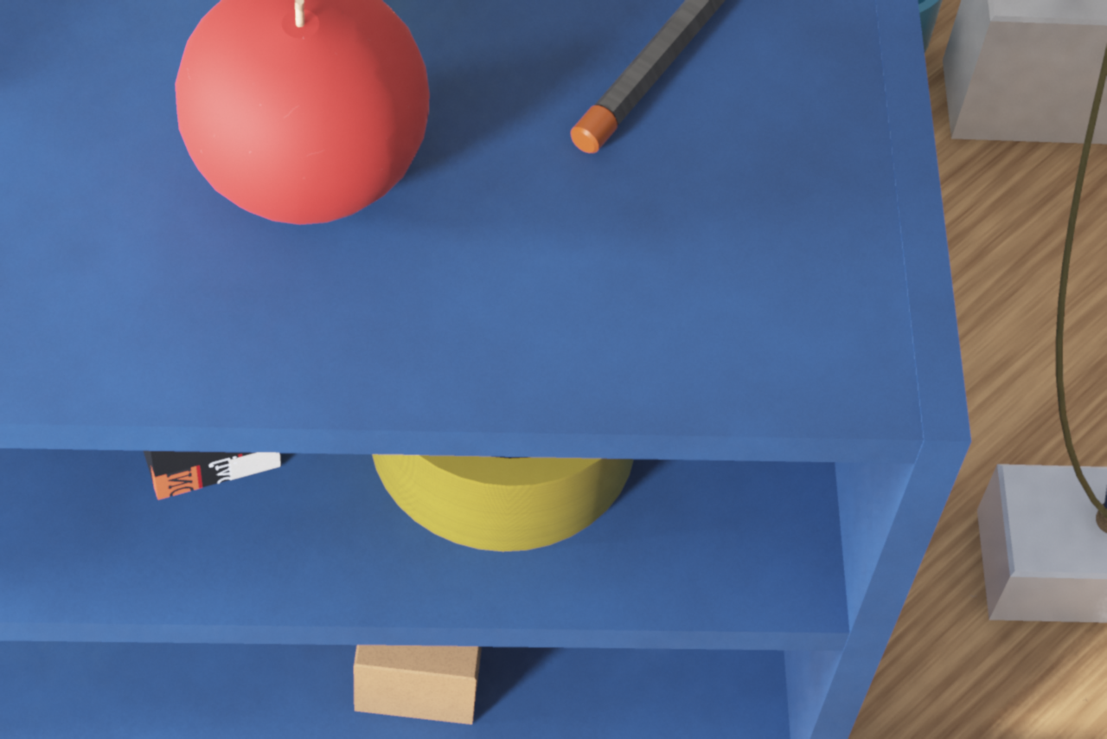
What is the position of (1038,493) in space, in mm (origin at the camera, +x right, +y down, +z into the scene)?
(231, 59, 1172)

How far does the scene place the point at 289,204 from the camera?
73.8cm

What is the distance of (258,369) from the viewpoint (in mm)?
745

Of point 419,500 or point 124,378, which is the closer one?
point 124,378

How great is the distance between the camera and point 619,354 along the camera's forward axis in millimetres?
757

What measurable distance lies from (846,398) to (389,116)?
0.164 metres

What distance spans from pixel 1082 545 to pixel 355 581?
17.18 inches

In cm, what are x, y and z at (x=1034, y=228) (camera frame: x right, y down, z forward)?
(25.8, -7.6, 131.6)

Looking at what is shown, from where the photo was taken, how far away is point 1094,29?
126.3 centimetres

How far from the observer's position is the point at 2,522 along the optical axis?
0.865 meters

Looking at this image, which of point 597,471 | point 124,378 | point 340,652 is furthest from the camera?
point 340,652

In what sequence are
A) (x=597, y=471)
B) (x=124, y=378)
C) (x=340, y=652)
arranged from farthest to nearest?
(x=340, y=652)
(x=597, y=471)
(x=124, y=378)

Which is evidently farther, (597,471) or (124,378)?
(597,471)

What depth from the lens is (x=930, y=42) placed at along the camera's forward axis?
4.524 feet

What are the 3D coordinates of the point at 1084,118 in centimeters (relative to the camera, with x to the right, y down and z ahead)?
(28.7, -13.5, 132.7)

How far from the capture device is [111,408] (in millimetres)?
735

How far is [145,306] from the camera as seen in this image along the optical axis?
0.755m

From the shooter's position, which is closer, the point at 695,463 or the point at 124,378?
the point at 124,378

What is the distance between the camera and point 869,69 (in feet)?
2.696

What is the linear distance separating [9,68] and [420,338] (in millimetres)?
168

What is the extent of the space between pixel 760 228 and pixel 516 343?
91 mm

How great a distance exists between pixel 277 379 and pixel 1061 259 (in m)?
0.667

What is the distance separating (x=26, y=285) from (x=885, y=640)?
324mm
